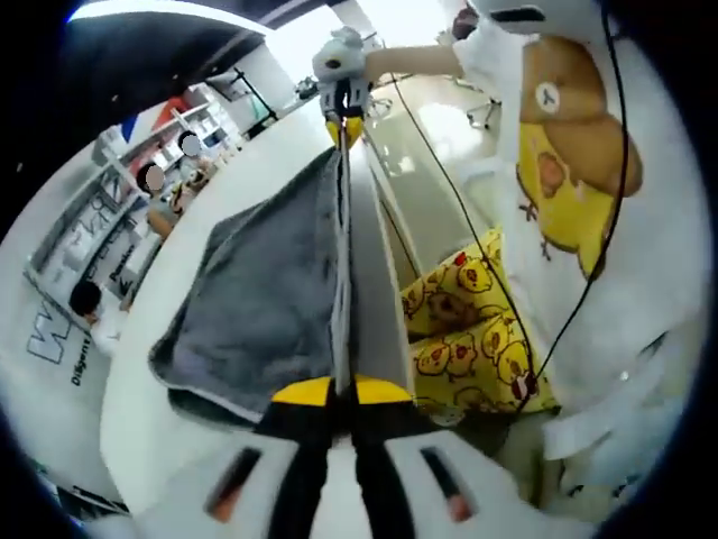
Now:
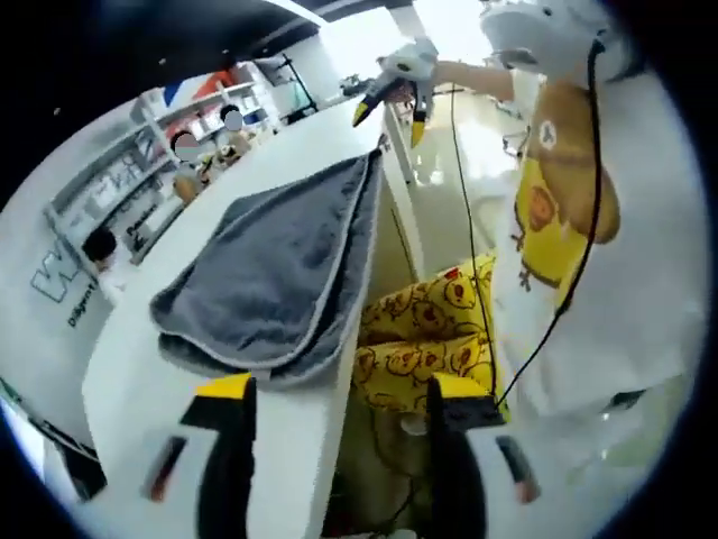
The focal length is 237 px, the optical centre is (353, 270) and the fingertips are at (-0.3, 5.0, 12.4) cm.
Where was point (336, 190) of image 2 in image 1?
[318, 192]
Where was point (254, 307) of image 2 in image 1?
[265, 342]
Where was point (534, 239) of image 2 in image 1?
[548, 207]
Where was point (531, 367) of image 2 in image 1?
[566, 336]
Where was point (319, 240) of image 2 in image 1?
[316, 251]
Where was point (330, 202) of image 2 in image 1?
[316, 207]
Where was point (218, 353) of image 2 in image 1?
[238, 405]
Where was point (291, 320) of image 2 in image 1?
[314, 352]
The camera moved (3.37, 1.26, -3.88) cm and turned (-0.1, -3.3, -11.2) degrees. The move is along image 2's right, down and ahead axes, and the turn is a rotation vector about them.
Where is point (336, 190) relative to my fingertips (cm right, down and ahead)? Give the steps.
In image 1: (318, 192)
Lens distortion: too large to triangulate
Estimated depth ≈ 33.0 cm
Right of the camera ≈ -2.5 cm
Down from the camera ≈ -11.7 cm
Offset = (right, down, depth) − fingertips = (-2.5, -11.7, 33.0) − (-0.3, 5.0, 12.4) = (-2.2, -16.7, 20.6) cm
Would the fingertips close on that exact spot? no
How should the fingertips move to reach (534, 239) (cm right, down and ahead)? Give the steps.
In image 1: (548, 207)
Lens distortion: too large to triangulate
Estimated depth ≈ 22.9 cm
Right of the camera ≈ 22.7 cm
Down from the camera ≈ -3.9 cm
Offset = (right, down, depth) − fingertips = (22.7, -3.9, 22.9) − (-0.3, 5.0, 12.4) = (23.0, -8.9, 10.5) cm
Would the fingertips close on that exact spot? no
